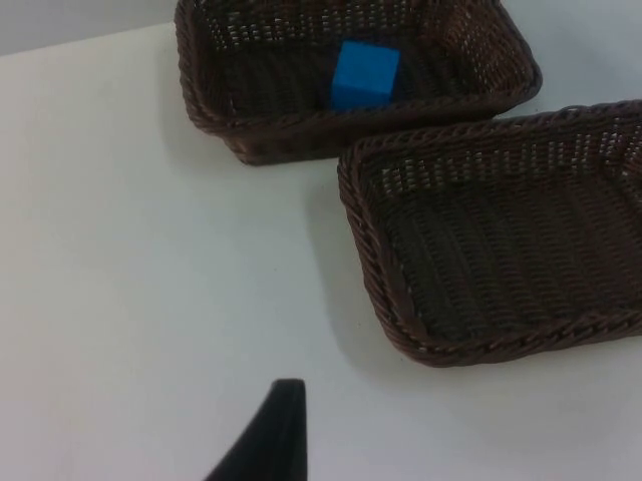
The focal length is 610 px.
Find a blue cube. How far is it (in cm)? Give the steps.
Location: (366, 67)
Edges: (335, 74), (393, 84)
Span in the image = √((393 − 335)² + (84 − 74)²) = 59 px
Real span ≈ 4.8 cm
Distance from the camera = focal length × real span ÷ span in the image = 610 × 4.8 ÷ 59 = 49.6 cm
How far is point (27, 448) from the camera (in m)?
0.389
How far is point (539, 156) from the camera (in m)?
0.501
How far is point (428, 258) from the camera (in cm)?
46.7
